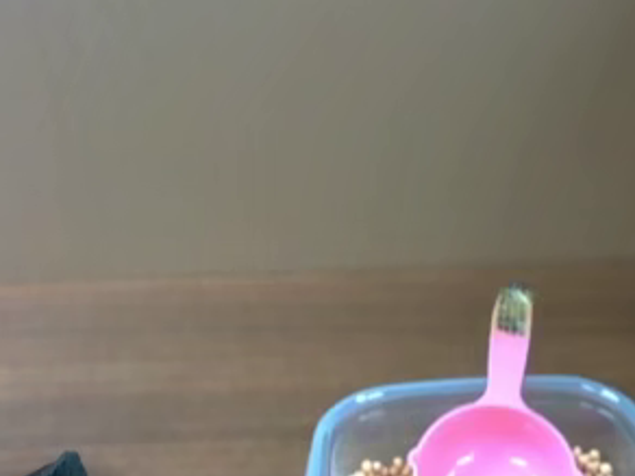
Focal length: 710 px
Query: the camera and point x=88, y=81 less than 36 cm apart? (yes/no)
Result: no
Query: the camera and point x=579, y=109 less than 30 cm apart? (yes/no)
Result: no
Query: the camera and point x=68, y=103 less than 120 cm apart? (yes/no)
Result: yes
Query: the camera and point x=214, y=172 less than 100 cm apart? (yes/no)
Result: yes
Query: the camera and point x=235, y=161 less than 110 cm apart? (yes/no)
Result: yes
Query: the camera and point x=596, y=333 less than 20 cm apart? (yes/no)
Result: no
